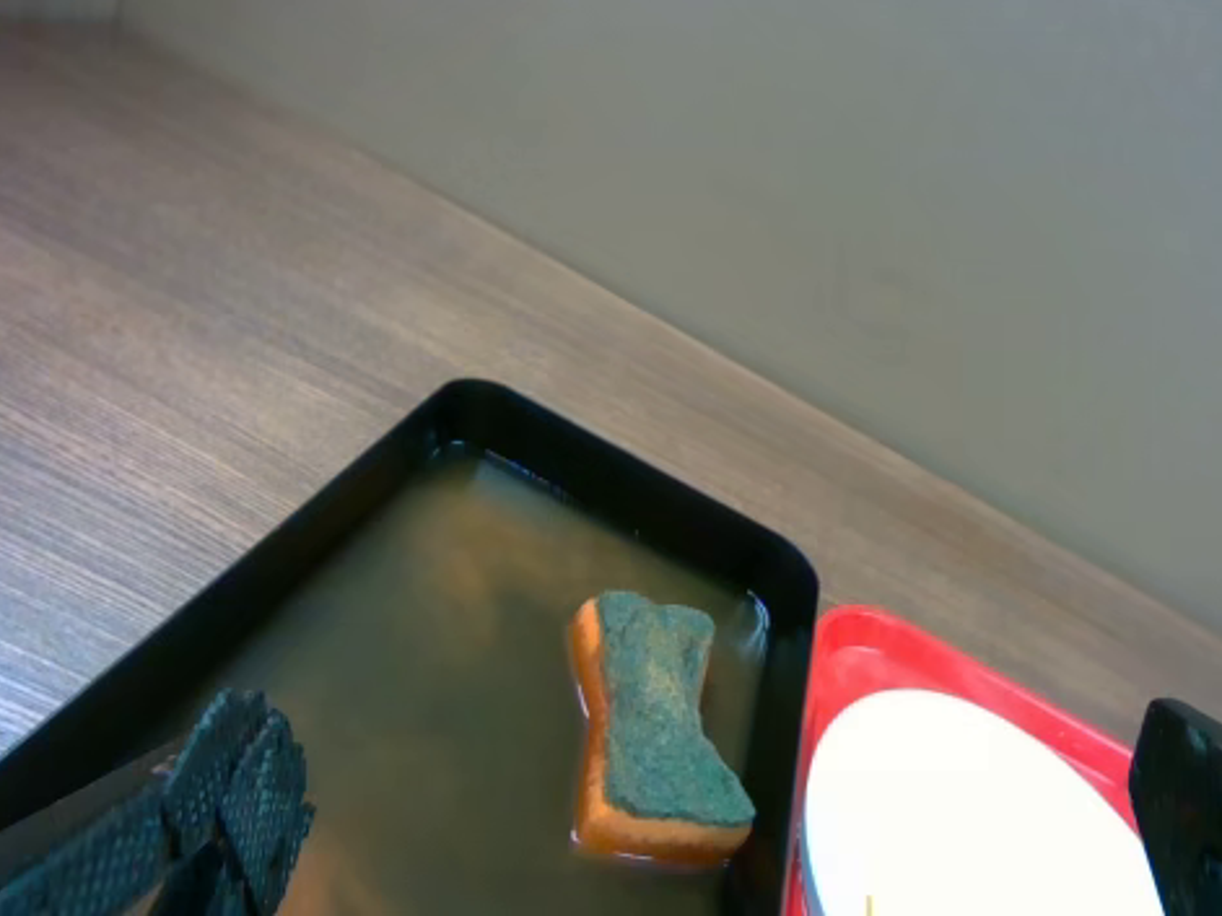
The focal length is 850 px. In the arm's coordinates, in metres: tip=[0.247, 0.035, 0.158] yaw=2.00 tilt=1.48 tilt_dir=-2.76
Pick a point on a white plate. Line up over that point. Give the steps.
White plate: pixel (958, 813)
Going straight down, the gripper lands: below the image
Gap right in the image ≈ 0.202 m
Gap up in the image ≈ 0.156 m
Image right, in the arm's axes = (cos(yaw), sin(yaw)) = (cos(2.00), sin(2.00)) = (-0.416, 0.909)
Image up, in the arm's axes = (-sin(yaw), cos(yaw)) = (-0.909, -0.416)
Move = gap right × image right + gap up × image up = 0.202 × (-0.416, 0.909) + 0.156 × (-0.909, -0.416) = (-0.226, 0.119) m
Goal = tip + move = (0.247, 0.035) + (-0.226, 0.119) = (0.021, 0.154) m
Length of the move = √((-0.226)² + 0.119²) = 0.255 m
Lined up before the move (within 0.02 m)? 0.255 ≥ 0.02, so no
